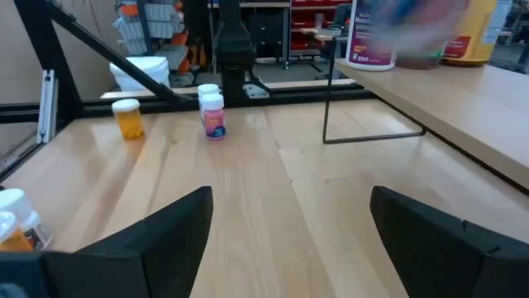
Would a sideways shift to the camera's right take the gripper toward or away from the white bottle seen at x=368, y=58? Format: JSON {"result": "toward"}
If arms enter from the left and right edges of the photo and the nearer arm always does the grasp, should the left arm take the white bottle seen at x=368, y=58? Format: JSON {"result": "no"}
